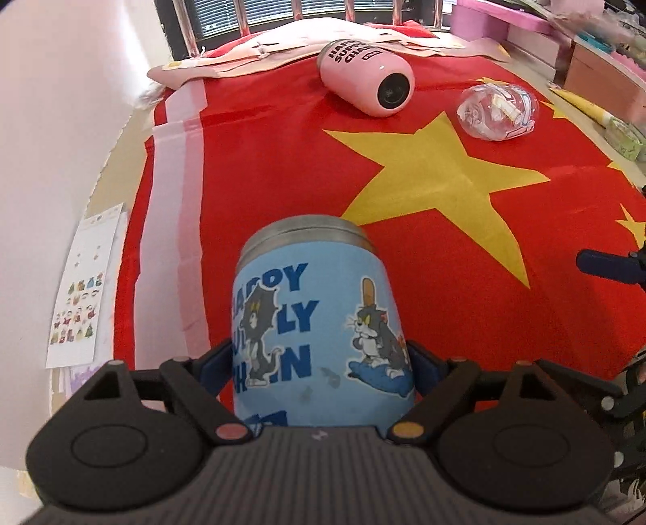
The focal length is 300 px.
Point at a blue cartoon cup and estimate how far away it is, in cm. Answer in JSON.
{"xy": [321, 356], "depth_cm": 9.6}
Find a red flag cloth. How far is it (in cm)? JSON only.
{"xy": [279, 154], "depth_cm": 28.4}
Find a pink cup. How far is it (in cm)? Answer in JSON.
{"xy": [373, 79], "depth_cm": 25.9}
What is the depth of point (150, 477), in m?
0.040
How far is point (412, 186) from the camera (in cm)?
24.2
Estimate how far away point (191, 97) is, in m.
0.371
